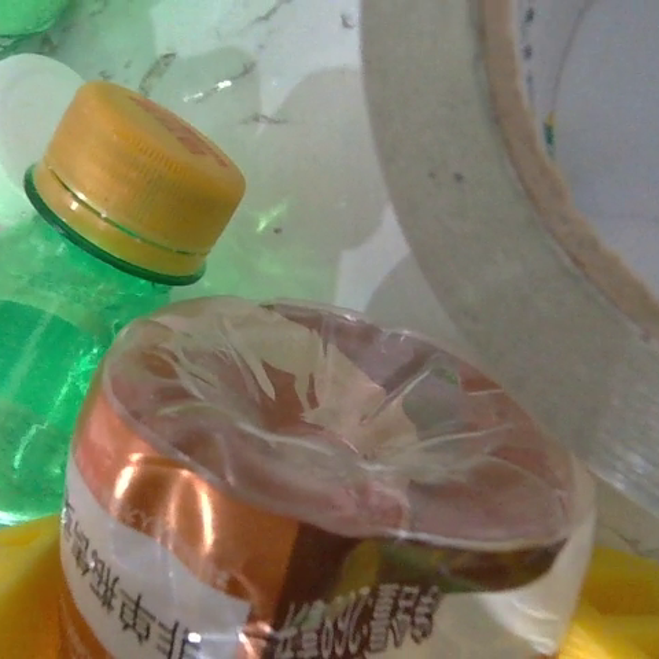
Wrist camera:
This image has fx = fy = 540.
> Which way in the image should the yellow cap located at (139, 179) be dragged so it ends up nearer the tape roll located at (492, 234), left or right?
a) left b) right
b
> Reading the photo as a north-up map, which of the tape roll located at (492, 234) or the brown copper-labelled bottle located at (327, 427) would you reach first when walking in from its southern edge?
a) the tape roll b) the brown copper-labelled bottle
b
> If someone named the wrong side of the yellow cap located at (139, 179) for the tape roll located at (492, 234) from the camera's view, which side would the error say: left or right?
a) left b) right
a
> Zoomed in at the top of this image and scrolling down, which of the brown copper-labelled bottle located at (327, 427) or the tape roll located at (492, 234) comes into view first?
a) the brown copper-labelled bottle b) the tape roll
b
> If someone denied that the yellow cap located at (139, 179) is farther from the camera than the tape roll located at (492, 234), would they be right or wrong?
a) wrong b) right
a
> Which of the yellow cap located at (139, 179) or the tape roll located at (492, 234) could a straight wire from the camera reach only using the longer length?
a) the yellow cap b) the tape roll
a
